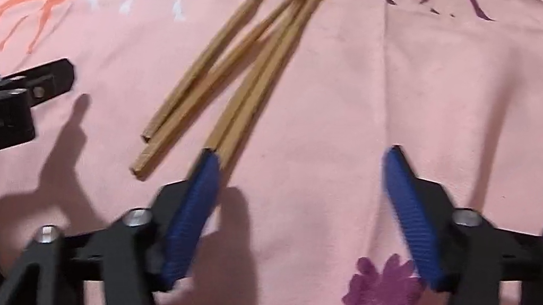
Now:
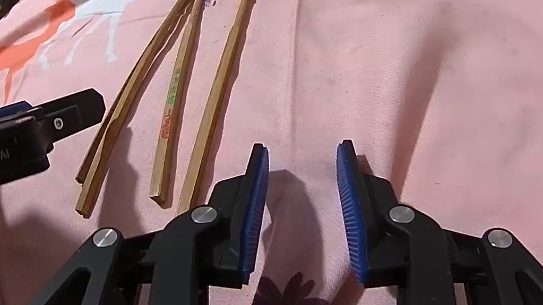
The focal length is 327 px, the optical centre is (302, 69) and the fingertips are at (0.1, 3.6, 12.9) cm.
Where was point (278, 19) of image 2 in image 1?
[366, 24]
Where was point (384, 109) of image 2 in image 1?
[469, 125]
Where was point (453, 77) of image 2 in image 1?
[518, 112]
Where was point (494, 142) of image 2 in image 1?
out of view
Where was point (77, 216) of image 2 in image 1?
[126, 177]
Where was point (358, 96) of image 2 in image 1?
[444, 111]
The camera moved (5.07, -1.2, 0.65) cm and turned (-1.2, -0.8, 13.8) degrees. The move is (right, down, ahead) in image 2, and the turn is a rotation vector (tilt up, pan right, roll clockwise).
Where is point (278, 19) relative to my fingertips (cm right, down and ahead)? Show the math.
In image 1: (366, 24)
Lens distortion: small
Without the rotation = (366, 24) rotated by (1.2, 0.8, -13.8) degrees = (357, 2)
Parallax in x = 357 - 278 = 79 px
Pixels from centre = 357 - 302 = 55 px
Depth = (focal length × move right - pixels from centre × move ahead) / parallax = (327 × 5.07 - 55 × 0.65) / 79 = (1657.89 - 35.75) / 79 = 1622.14 / 79 = 20.5 cm
Right of the camera = (x - centre x) × depth / focal length = (278 - 302) × 20.5 / 327 = -1.5 cm
Down from the camera = (y - centre y) × depth / focal length = (19 - 69) × 20.5 / 327 = -3.1 cm
From the fingertips = (right, down, depth) - fingertips = (-1.5, -3.1, 20.5) - (0.1, 3.6, 12.9) = (-1.6, -6.7, 7.6) cm
Would closing now pinch that exact spot? no
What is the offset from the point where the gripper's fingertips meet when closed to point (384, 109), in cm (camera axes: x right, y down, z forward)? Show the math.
In image 1: (469, 125)
Lens distortion: too large to triangulate
Depth ≈ 13.6 cm
Right of the camera = (x - centre x) × depth / focal length = (384 - 302) × 13.6 / 327 = 3.4 cm
Down from the camera = (y - centre y) × depth / focal length = (109 - 69) × 13.6 / 327 = 1.7 cm
From the fingertips = (right, down, depth) - fingertips = (3.4, 1.7, 13.6) - (0.1, 3.6, 12.9) = (3.3, -1.9, 0.7) cm
Would closing now pinch that exact spot? maybe
